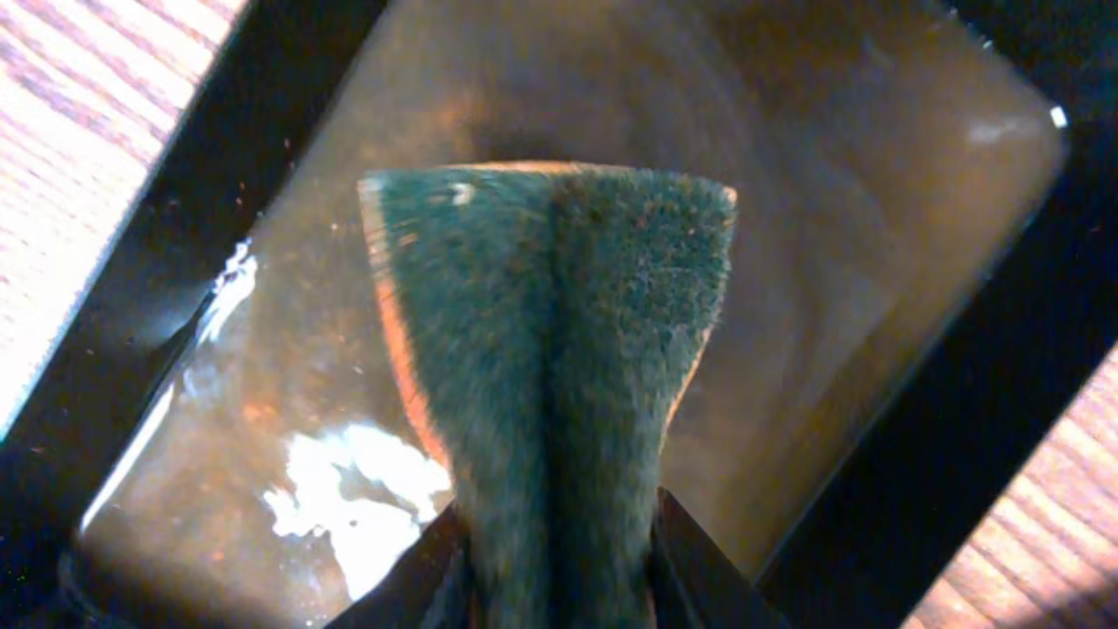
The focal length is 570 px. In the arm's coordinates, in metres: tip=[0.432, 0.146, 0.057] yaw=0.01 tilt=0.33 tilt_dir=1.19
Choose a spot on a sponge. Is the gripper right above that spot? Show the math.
Sponge: pixel (552, 262)
Spot straight below the gripper: (558, 516)
Error right in the picture ≈ -0.001 m
Error up in the picture ≈ 0.043 m
Picture right, in the arm's axes = (cos(yaw), sin(yaw)) = (cos(0.01), sin(0.01)) = (1.000, 0.010)
Picture up, in the arm's axes = (-sin(yaw), cos(yaw)) = (-0.010, 1.000)
Move = error right × picture right + error up × picture up = -0.001 × (1.000, 0.010) + 0.043 × (-0.010, 1.000) = (-0.001, 0.043) m
New position = tip + move = (0.432, 0.146) + (-0.001, 0.043) = (0.431, 0.189) m
Distance to move = √((-0.001)² + 0.043²) = 0.043 m
Lined up (within 0.02 m)? 0.043 ≥ 0.02, so no
